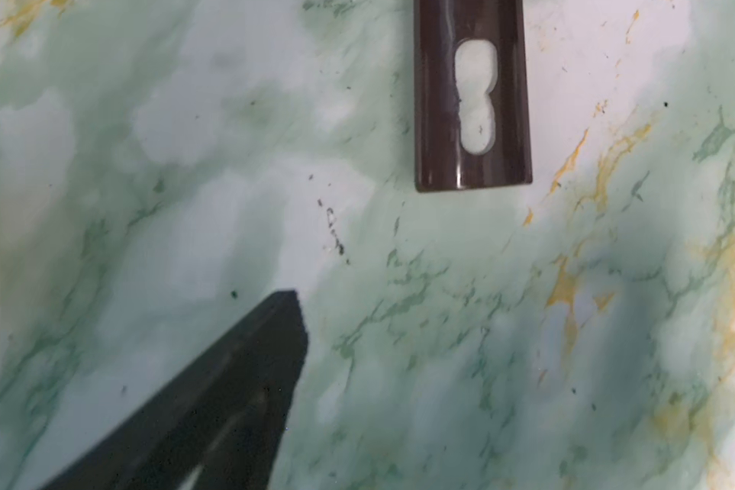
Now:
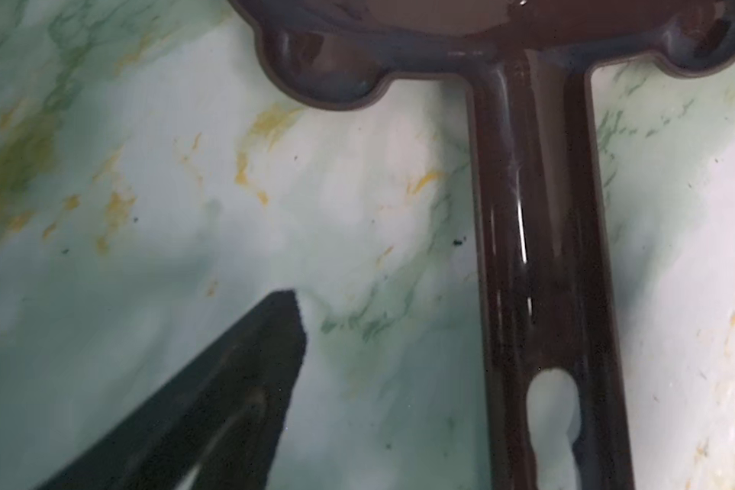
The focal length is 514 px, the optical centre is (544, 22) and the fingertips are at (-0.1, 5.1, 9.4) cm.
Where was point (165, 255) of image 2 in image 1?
out of view
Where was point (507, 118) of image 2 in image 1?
out of view
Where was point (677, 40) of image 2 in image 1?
out of view
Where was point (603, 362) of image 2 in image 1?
[511, 35]
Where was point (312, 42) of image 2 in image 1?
out of view
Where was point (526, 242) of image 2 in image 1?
out of view
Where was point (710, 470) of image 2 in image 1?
[606, 123]
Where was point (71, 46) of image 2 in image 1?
out of view
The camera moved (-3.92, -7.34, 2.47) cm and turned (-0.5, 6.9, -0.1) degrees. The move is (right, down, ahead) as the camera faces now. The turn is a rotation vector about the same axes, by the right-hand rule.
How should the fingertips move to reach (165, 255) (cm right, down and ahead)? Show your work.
In image 1: out of view, so can't triangulate
Estimated depth ≈ 12.2 cm
Right of the camera ≈ -9.1 cm
Down from the camera ≈ 5.2 cm
From the fingertips = (right, down, depth) - fingertips = (-9.1, 5.2, 12.2) - (-0.1, 5.1, 9.4) = (-9.0, 0.1, 2.8) cm
Between the fingers? no
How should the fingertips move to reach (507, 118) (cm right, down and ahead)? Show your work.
In image 1: out of view, so can't triangulate
Estimated depth ≈ 12.8 cm
Right of the camera ≈ -0.9 cm
Down from the camera ≈ 2.2 cm
From the fingertips = (right, down, depth) - fingertips = (-0.9, 2.2, 12.8) - (-0.1, 5.1, 9.4) = (-0.8, -2.9, 3.4) cm
Between the fingers? no
